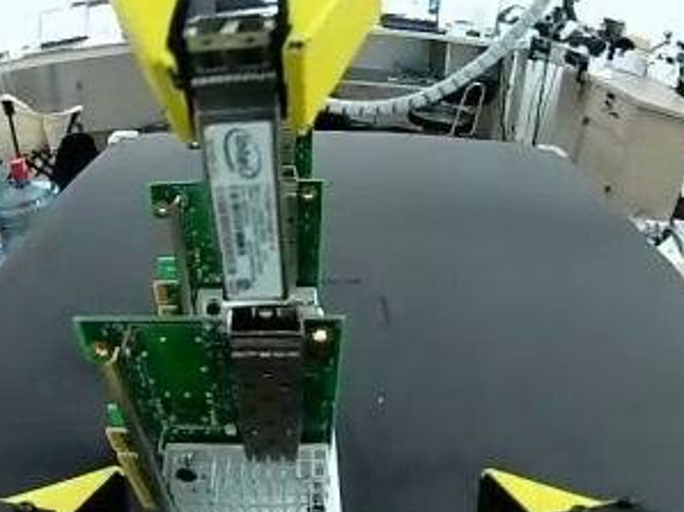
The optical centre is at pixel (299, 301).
Relative to the camera, what is the 3D location of the white label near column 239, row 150? Give three values in centimetres along the axes x right, y down, z forward.

(-1.2, -2.9, 8.9)

